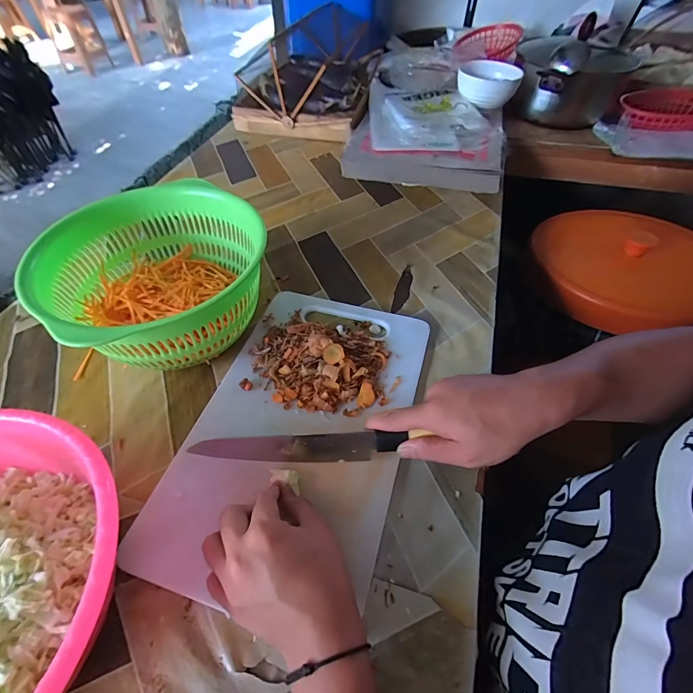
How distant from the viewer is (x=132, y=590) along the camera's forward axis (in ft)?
0.943

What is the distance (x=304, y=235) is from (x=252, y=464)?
14.64 inches

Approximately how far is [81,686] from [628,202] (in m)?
1.237

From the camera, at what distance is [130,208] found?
0.429 metres

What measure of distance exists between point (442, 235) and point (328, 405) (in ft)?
1.121

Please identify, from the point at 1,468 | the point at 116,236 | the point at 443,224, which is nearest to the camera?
the point at 1,468

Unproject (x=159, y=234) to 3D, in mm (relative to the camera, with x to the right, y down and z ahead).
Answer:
(-229, -137, 461)

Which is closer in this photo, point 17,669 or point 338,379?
point 17,669

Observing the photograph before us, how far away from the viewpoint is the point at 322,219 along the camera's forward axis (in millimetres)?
613

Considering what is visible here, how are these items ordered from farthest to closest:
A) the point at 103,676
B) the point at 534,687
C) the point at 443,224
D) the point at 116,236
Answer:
1. the point at 443,224
2. the point at 116,236
3. the point at 103,676
4. the point at 534,687

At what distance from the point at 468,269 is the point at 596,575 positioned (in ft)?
1.285

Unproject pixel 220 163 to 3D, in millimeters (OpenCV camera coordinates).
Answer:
(-242, -350, 718)

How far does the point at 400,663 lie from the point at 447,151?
2.350 ft

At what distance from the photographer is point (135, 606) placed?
282mm

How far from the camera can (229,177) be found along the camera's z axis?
27.54 inches

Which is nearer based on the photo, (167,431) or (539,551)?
(539,551)

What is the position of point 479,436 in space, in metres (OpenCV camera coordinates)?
(0.096, 0.065, 0.271)

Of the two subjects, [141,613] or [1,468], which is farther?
[1,468]

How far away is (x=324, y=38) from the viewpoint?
0.901m

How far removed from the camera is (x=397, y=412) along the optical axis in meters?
0.309

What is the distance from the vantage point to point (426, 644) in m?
0.268

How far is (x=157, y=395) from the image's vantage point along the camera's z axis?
397 mm

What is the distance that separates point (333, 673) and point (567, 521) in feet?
0.667
